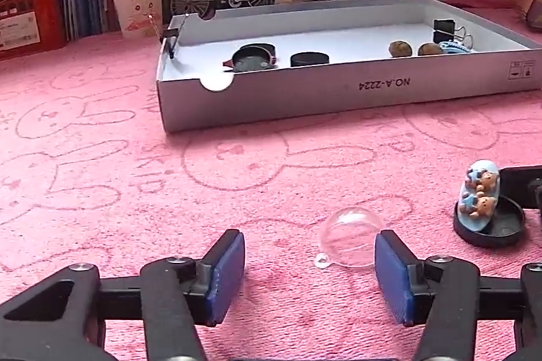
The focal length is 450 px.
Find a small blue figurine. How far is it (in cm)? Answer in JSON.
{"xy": [482, 182], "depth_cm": 18.1}
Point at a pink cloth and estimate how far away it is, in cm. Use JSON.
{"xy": [52, 163], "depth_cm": 24.6}
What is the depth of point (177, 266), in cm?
10.1
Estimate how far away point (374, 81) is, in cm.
29.4
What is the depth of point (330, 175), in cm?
23.3
